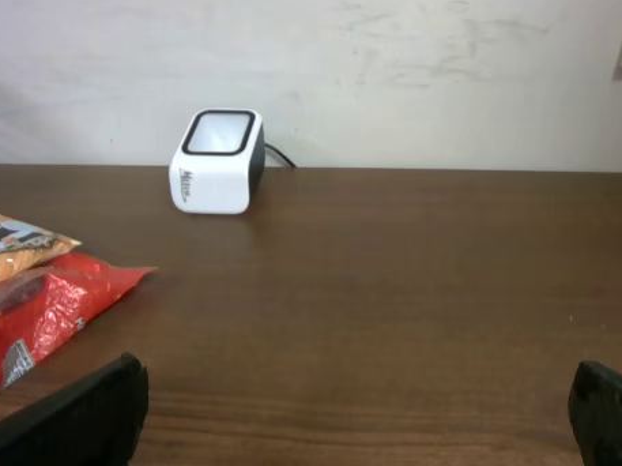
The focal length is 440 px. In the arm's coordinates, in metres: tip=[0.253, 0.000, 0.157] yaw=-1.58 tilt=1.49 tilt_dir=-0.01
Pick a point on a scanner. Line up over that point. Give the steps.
Scanner: pixel (218, 160)
Spot straight below the gripper: below the picture
Error right in the picture ~ -0.155 m
Error up in the picture ~ 0.390 m
Picture right, in the arm's axes = (cos(yaw), sin(yaw)) = (cos(-1.58), sin(-1.58)) = (-0.009, -1.000)
Picture up, in the arm's axes = (-sin(yaw), cos(yaw)) = (1.000, -0.009)
Move = error right * picture right + error up * picture up = -0.155 * (-0.009, -1.000) + 0.390 * (1.000, -0.009) = (0.391, 0.151) m
New position = tip + move = (0.253, 0.000) + (0.391, 0.151) = (0.644, 0.151) m
Distance to move = sqrt(0.391**2 + 0.151**2) = 0.419 m
Already lined up (within 0.02 m)? 0.419 >= 0.02, so no
